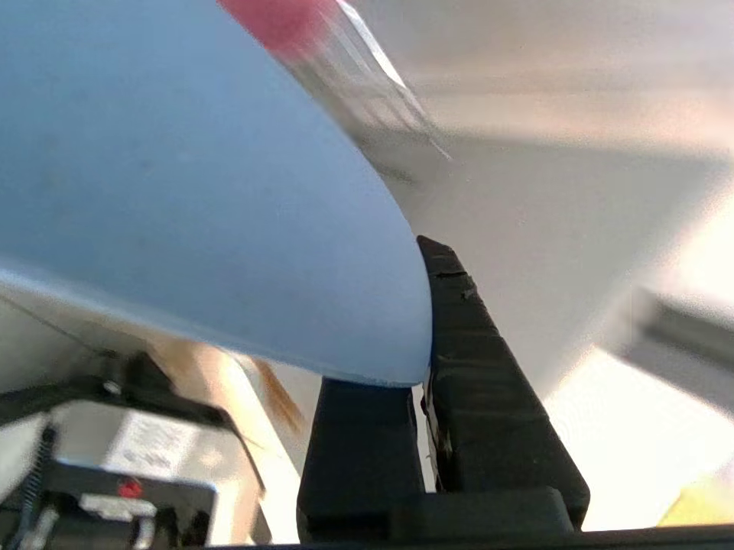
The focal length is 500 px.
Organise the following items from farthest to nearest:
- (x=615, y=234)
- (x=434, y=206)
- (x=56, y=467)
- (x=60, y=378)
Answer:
(x=60, y=378), (x=56, y=467), (x=434, y=206), (x=615, y=234)

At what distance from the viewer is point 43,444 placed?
643 mm

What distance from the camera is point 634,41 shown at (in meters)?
0.34

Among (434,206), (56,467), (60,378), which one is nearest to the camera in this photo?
(434,206)

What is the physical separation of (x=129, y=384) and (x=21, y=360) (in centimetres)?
25.6

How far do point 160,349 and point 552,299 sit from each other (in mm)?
823

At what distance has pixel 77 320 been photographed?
2.772 feet

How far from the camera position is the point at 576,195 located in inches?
13.18

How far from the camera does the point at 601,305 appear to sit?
0.27m

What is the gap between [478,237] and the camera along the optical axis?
0.35 meters

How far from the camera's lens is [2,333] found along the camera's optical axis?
812 mm

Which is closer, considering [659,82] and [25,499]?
[659,82]

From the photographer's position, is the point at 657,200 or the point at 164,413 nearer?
the point at 657,200

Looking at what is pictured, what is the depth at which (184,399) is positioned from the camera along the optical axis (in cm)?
77.5

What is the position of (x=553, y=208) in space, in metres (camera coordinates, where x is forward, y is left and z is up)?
(0.334, -0.124, 0.044)

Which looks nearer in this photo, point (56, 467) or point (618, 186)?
point (618, 186)

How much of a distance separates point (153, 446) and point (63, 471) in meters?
0.12

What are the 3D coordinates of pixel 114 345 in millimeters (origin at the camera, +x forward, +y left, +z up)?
(893, 459, -129)

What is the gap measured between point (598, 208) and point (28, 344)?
90.3 centimetres

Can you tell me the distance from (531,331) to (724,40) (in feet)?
0.69

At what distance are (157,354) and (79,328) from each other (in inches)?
5.49

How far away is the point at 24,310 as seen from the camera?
32.18 inches

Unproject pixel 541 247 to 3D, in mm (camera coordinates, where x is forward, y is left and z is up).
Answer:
(314, -109, 17)
